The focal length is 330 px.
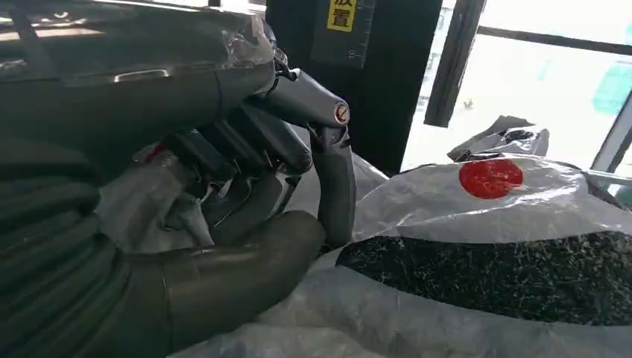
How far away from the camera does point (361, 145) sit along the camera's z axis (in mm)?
334

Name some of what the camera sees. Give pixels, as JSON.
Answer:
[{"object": "parcel", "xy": [477, 224]}]
